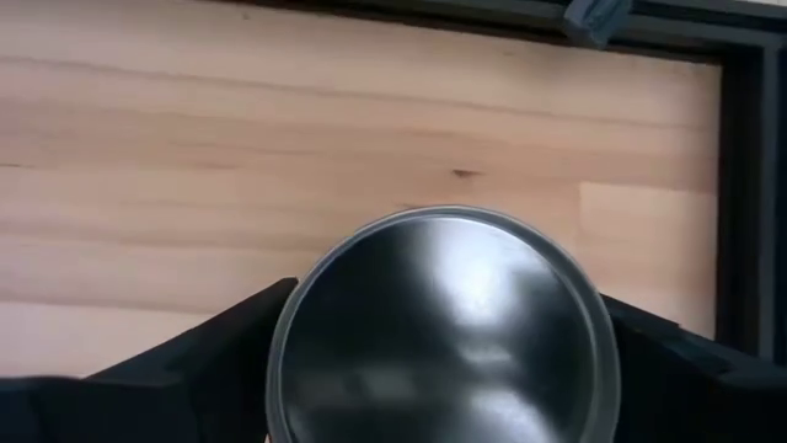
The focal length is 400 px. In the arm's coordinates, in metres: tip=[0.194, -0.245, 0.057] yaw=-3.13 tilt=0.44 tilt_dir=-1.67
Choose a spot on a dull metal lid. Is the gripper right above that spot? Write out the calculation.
Dull metal lid: pixel (444, 323)
Where the gripper would land: (428, 291)
Gap right in the picture ≈ 0.000 m
Gap up in the picture ≈ -0.004 m
Picture right, in the arm's axes = (cos(yaw), sin(yaw)) = (cos(-3.13), sin(-3.13)) = (-1.000, -0.012)
Picture up, in the arm's axes = (-sin(yaw), cos(yaw)) = (0.012, -1.000)
Move = gap right × picture right + gap up × picture up = 0.000 × (-1.000, -0.012) + (-0.004) × (0.012, -1.000) = (0.000, 0.004) m
Target = tip + move = (0.194, -0.245) + (0.000, 0.004) = (0.194, -0.241) m
Distance to move = √(0.000² + 0.004²) = 0.004 m
Lined up (within 0.02 m)? 0.004 < 0.02, so yes
